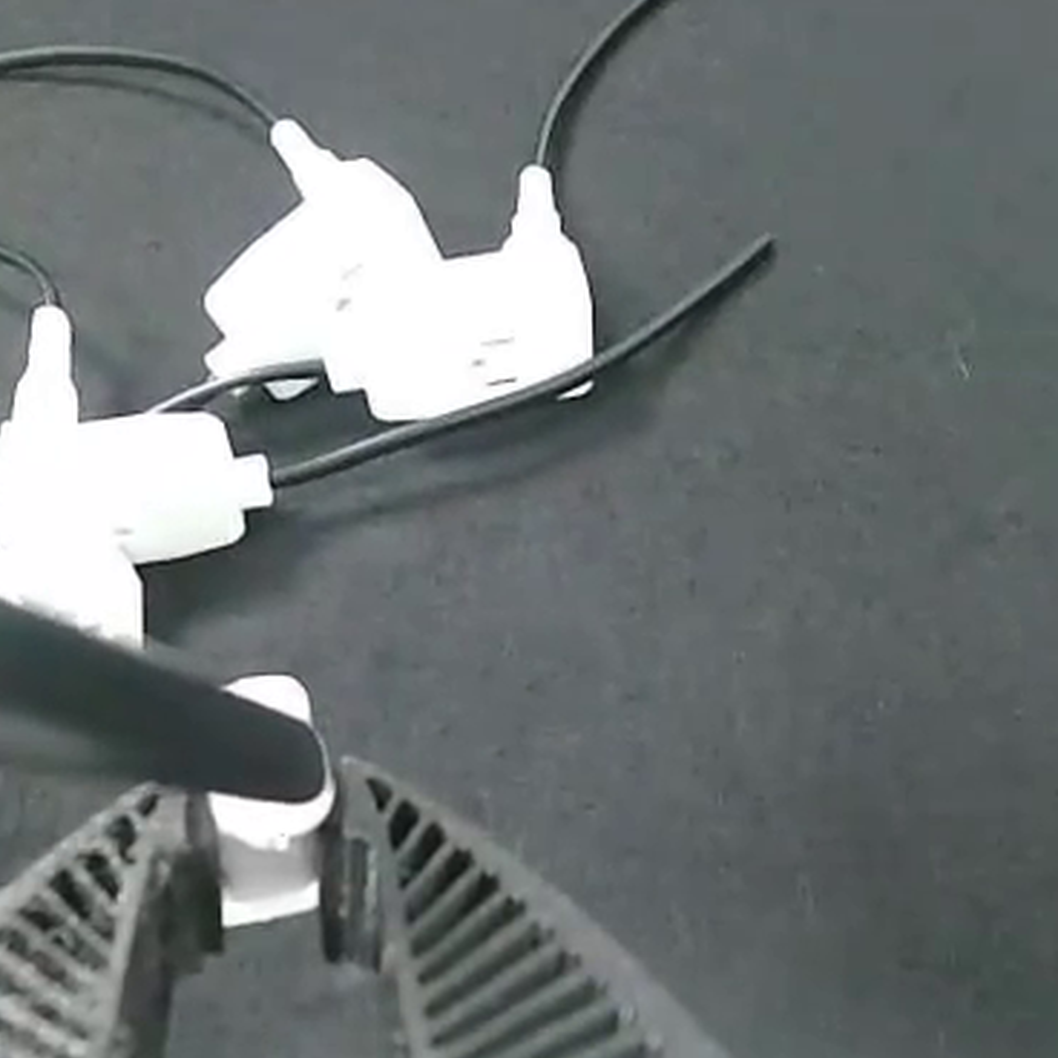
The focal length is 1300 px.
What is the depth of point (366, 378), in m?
0.278
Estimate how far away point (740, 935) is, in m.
0.223
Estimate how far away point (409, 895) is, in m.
0.112
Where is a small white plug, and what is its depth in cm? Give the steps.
Pixel: (355, 234)
Edges: (289, 361), (368, 161)
Size in pixels = sqrt((368 - 289)**2 + (361 - 161)**2) = 215 px
Physical size ~ 4.6 cm
Depth = focal length * physical size / size in pixels = 1300 * 4.6 / 215 = 27.8 cm
